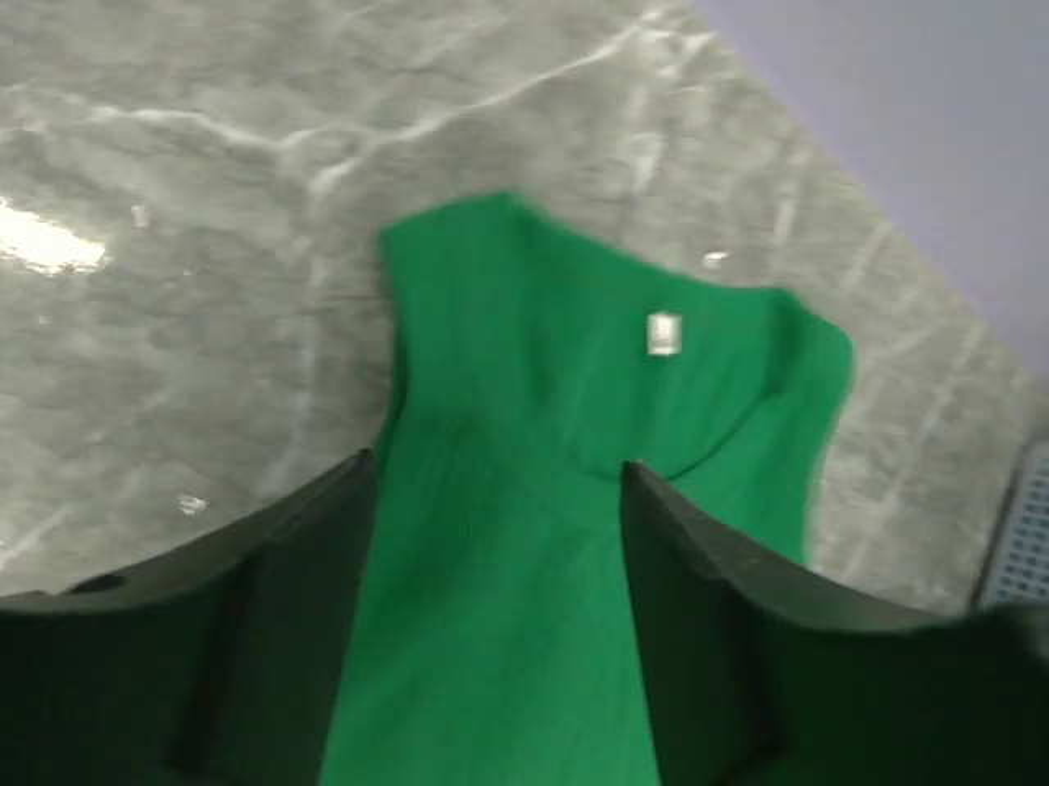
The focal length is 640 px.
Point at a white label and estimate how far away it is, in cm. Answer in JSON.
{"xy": [664, 326], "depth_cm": 30.5}
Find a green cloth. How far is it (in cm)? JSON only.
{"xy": [494, 672], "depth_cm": 28.2}
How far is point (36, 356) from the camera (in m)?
0.18
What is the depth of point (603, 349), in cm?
28.8
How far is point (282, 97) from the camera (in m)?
0.21
